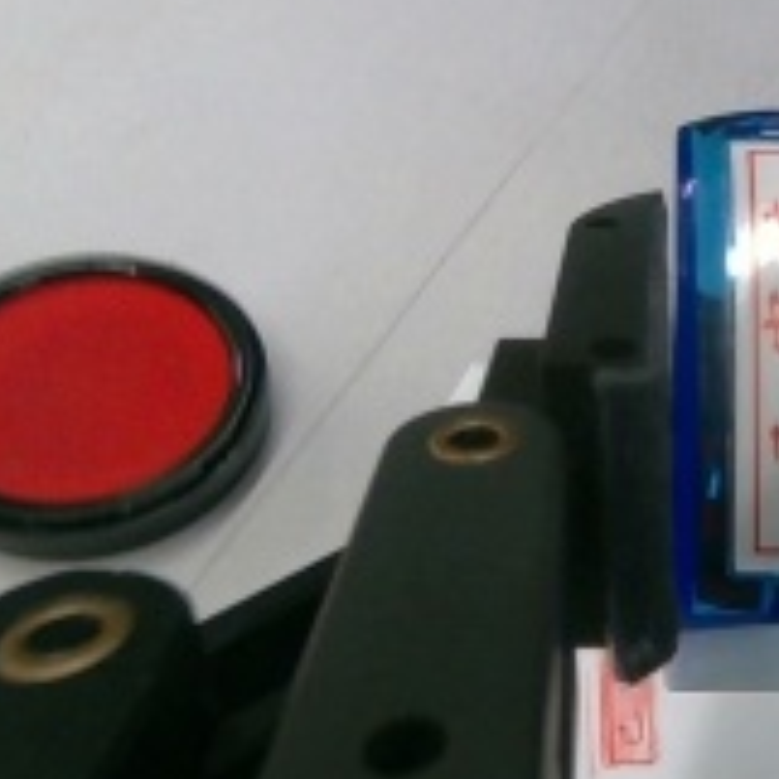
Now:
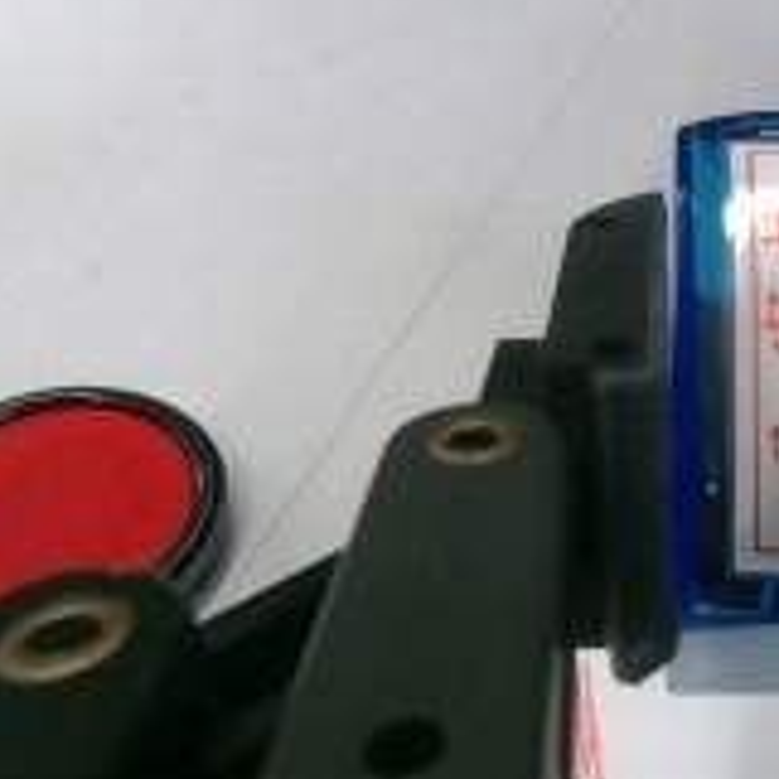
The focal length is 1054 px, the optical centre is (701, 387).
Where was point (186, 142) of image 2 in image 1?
out of view
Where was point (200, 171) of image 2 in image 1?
[262, 30]
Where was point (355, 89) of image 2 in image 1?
out of view
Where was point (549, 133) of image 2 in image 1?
[641, 15]
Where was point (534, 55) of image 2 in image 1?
out of view
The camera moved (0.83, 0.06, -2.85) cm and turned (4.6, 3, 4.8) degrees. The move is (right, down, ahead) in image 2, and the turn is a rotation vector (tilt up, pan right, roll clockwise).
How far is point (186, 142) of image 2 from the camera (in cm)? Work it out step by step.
Match in image 1: out of view, so can't triangulate
Depth ≈ 33.5 cm
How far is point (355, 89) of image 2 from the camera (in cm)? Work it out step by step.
Match in image 1: out of view, so can't triangulate
Depth ≈ 37.2 cm
